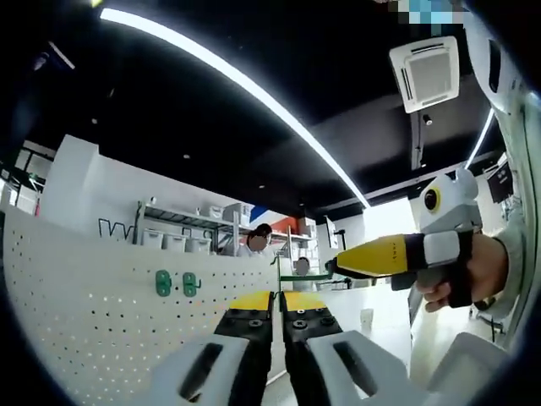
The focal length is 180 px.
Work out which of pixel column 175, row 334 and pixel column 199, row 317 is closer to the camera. pixel column 175, row 334
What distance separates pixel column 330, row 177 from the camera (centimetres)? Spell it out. three hundred eighty-six centimetres
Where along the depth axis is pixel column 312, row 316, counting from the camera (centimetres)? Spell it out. seven centimetres
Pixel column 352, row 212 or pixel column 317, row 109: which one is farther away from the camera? pixel column 352, row 212
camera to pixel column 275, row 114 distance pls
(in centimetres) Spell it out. one hundred sixty-eight centimetres
